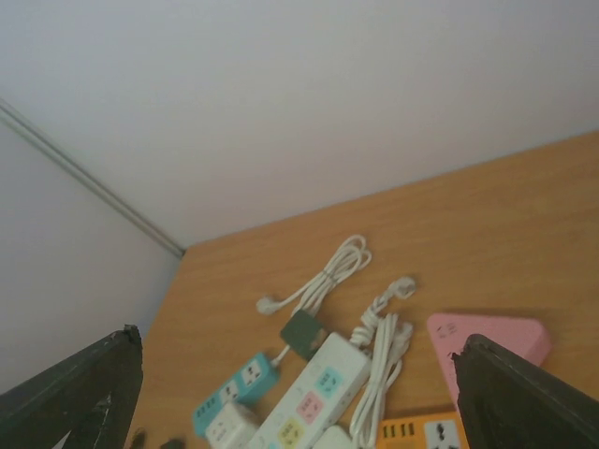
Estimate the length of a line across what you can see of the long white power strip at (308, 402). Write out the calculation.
Actual size ≈ 7.9 cm
Opposite edges: (290, 388), (334, 421)
Apparent size = √((334 - 290)² + (421 - 388)²) = 55 px
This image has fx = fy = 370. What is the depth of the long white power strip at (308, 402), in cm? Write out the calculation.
Distance = focal length · actual size / apparent size = 370 · 7.9 / 55 = 53.1 cm
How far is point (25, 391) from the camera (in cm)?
6.0
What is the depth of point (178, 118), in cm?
70.4
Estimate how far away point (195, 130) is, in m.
0.72
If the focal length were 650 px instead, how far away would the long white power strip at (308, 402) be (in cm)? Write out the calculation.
Distance = focal length · actual size / apparent size = 650 · 7.9 / 55 = 93.4 cm
